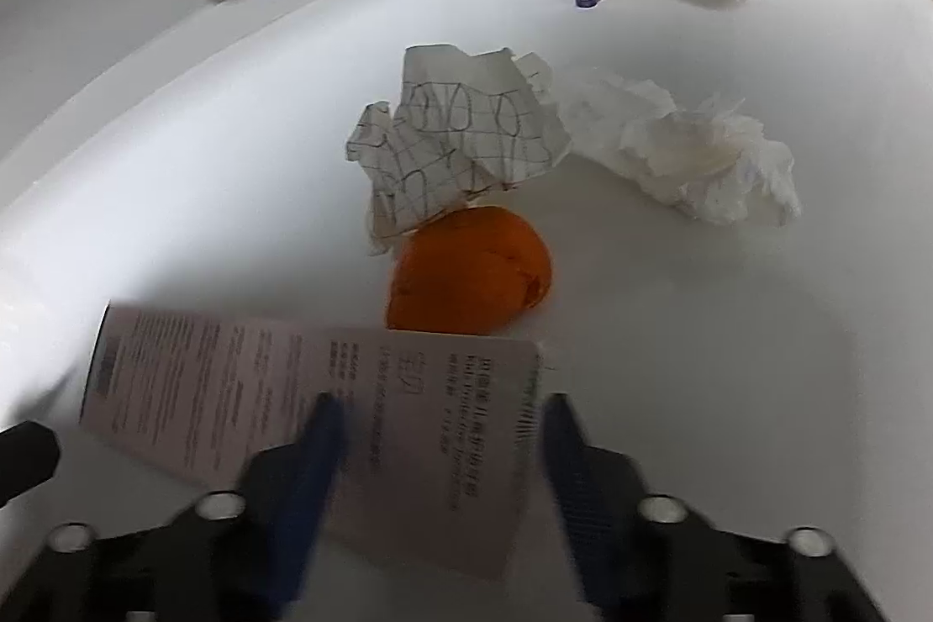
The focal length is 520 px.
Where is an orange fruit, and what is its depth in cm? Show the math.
Location: (471, 271)
Endpoints: (395, 264), (552, 275)
Size in pixels = √((552 - 395)² + (275 - 264)²) = 157 px
Physical size ≈ 4.3 cm
Distance = focal length · physical size / size in pixels = 520 · 4.3 / 157 = 14.2 cm
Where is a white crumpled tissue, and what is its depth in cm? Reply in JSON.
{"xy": [689, 155], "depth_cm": 13.5}
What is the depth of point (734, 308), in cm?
13.2
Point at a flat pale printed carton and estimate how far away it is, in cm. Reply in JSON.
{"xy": [236, 381], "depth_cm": 14.3}
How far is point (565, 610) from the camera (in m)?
0.10
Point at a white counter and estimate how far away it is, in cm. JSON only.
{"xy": [857, 390], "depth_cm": 10.5}
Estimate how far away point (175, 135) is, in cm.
30.6
